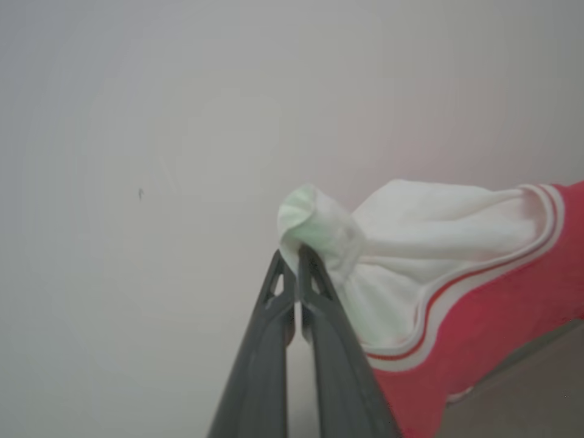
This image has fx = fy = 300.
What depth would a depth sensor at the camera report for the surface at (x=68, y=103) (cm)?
About 25 cm from the camera.

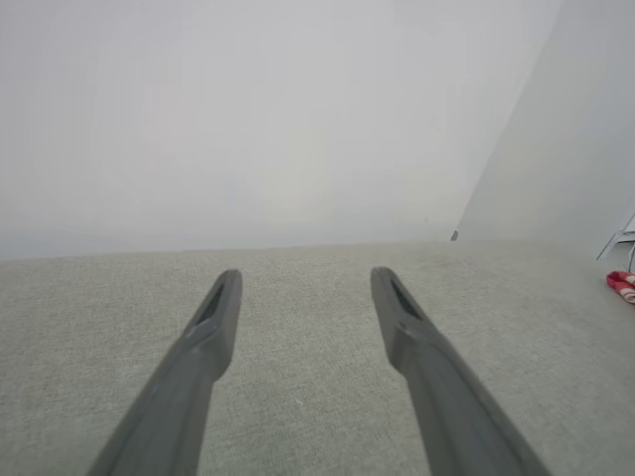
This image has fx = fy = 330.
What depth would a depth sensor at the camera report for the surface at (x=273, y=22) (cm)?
About 37 cm from the camera.

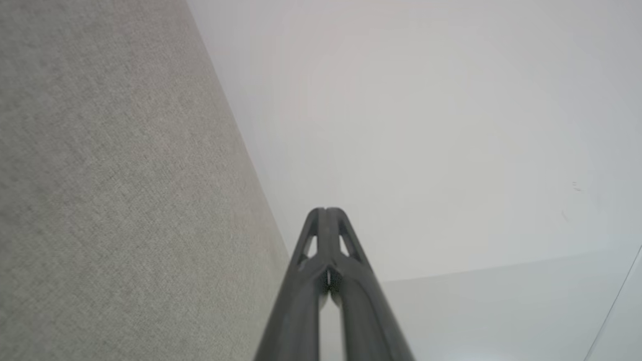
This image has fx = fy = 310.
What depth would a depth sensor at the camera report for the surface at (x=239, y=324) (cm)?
About 31 cm from the camera.

